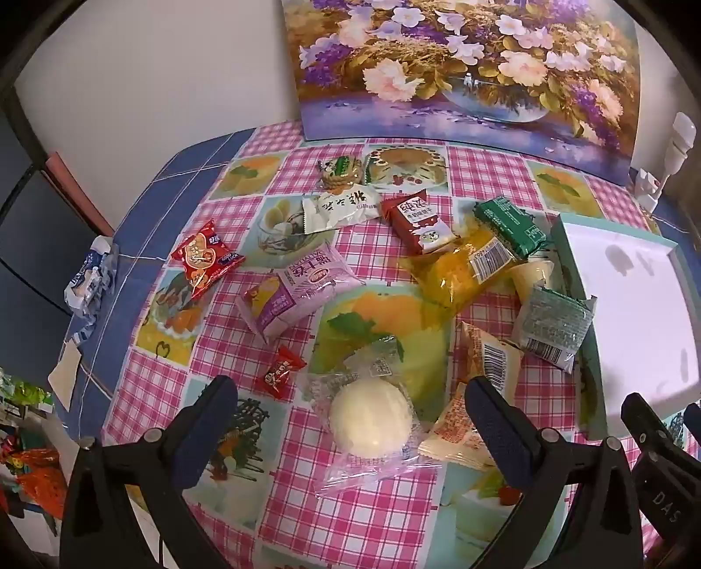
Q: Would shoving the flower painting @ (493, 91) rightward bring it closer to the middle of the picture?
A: no
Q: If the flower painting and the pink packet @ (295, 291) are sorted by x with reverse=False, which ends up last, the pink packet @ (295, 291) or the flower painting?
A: the flower painting
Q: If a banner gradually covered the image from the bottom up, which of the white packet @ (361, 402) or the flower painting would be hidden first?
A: the white packet
